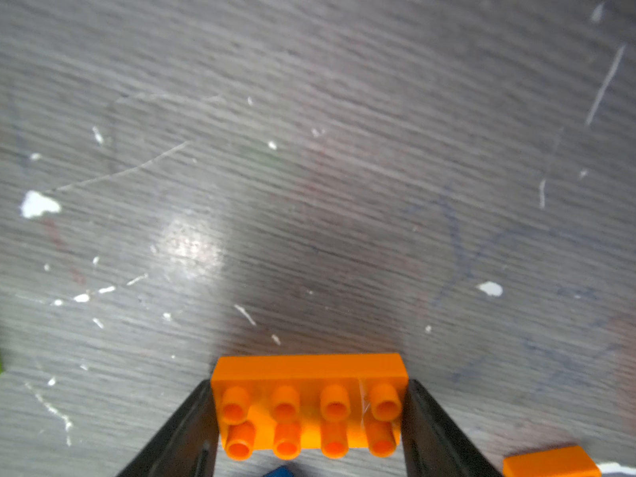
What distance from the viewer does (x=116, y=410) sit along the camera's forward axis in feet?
0.328

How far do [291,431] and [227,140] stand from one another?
0.085m

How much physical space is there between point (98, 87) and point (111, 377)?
0.287ft

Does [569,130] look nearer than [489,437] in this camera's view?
Yes

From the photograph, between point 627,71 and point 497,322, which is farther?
point 497,322

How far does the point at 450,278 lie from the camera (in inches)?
3.22

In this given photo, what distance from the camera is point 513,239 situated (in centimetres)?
7.8

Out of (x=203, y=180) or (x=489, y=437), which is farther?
(x=489, y=437)

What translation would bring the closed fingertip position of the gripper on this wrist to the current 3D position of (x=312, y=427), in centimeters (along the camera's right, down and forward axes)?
(-0.3, 0.8, -0.6)

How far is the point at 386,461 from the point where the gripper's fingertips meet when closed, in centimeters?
4.6

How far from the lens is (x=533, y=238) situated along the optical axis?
7.8 centimetres

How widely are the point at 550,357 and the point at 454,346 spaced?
0.034 m

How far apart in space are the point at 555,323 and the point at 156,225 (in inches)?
5.05

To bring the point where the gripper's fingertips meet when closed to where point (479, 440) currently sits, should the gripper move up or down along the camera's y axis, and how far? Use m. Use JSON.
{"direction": "down", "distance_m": 0.023}

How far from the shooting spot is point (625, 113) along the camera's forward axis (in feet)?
0.219

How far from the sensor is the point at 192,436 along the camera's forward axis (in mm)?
72

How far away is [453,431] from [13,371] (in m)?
0.144

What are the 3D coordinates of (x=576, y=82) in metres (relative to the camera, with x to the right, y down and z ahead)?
(0.063, -0.035, 0.064)

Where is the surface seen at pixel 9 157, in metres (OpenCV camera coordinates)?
(-0.082, -0.020, 0.071)

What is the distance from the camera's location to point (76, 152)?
70 millimetres

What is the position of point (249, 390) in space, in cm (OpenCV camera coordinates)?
(-2.2, 4.5, 8.5)

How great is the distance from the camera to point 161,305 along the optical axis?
8.5 cm

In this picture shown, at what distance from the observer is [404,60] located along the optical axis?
0.207 feet

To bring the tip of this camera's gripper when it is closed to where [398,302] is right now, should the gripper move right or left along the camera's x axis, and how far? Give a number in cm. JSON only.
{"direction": "right", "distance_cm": 2.5}

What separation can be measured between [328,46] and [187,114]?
3.8 cm
